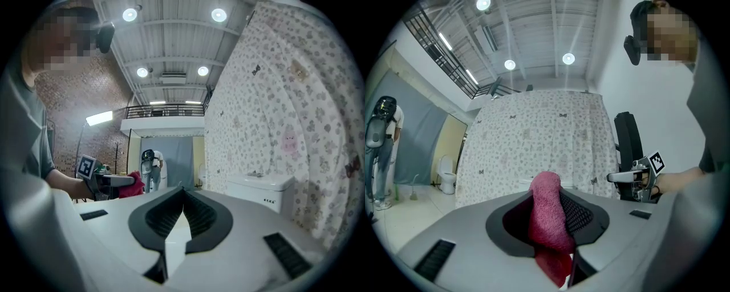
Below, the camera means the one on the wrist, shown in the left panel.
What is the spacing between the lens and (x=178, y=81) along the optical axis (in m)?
4.208

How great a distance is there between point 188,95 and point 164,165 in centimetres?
462.8

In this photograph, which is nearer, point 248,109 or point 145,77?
point 248,109

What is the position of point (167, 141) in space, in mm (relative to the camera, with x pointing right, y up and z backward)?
(-542, 120, -2960)

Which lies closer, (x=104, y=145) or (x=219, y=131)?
(x=219, y=131)

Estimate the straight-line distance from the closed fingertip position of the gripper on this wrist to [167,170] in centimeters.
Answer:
270.7

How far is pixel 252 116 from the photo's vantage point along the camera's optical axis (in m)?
0.492

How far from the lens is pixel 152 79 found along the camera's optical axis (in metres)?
4.015

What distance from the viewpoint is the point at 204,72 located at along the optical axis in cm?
366.5

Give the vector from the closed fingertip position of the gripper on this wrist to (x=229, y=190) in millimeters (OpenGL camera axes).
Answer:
(277, -212, -325)

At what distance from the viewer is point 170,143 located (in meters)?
2.938

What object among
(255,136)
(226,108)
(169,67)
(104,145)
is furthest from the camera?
(169,67)

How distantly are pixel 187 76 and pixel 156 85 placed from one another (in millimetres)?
1865

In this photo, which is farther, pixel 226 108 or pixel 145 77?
pixel 145 77

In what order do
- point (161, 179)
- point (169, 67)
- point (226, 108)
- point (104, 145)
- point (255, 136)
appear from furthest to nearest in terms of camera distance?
point (169, 67)
point (104, 145)
point (161, 179)
point (226, 108)
point (255, 136)

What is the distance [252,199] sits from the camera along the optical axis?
10.14 inches

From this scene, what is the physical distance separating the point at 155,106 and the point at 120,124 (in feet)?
6.533

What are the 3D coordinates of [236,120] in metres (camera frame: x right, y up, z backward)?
(0.472, 0.214, -0.686)

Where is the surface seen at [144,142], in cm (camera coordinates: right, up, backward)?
(-138.5, 10.4, -295.5)

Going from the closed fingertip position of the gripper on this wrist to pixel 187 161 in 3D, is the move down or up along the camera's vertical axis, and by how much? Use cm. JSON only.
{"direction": "down", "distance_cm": 46.2}

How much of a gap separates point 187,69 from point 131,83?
3222 millimetres

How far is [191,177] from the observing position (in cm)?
259.7

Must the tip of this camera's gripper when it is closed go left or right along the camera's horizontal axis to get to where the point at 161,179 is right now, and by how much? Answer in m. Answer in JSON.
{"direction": "left", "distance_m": 0.534}

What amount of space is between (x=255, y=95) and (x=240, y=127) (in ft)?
0.896

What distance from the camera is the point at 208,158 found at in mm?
1431

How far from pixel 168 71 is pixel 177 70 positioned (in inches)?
18.09

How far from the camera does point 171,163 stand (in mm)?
2729
